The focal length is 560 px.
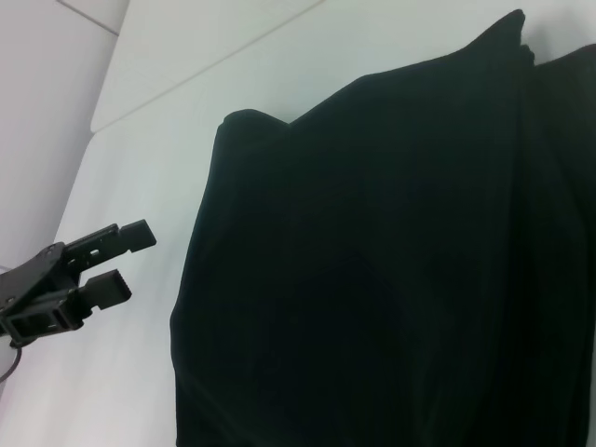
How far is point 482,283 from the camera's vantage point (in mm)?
236

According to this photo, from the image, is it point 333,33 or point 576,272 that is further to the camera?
point 333,33

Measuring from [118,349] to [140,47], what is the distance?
1.444 feet

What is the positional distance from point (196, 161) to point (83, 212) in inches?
10.45

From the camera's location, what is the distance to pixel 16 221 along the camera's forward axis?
785mm

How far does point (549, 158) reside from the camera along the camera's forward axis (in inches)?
9.41

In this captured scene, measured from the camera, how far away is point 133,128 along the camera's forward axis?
681mm

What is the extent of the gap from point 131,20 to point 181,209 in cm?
46.6

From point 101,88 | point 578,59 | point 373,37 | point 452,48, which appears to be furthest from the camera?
point 101,88

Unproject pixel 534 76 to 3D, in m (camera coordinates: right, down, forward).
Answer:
(0.107, -0.069, 0.264)

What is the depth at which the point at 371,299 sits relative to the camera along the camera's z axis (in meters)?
0.277

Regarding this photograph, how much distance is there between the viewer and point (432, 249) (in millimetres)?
261

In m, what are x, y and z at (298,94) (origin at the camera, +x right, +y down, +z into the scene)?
(-0.004, -0.100, 0.428)

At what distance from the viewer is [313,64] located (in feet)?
1.399

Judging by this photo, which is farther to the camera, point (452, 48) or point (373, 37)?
point (373, 37)

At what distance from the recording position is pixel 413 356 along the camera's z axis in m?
0.249

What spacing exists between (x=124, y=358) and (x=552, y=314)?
37.8cm

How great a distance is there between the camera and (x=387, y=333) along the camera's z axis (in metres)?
0.263

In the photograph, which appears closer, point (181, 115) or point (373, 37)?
point (373, 37)

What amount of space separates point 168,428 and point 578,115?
32.6cm

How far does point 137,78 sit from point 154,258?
1.044 ft

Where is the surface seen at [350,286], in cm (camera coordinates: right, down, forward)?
(2.4, 3.1, 28.9)

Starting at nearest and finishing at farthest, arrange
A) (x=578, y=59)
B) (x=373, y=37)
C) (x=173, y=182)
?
(x=578, y=59) → (x=373, y=37) → (x=173, y=182)
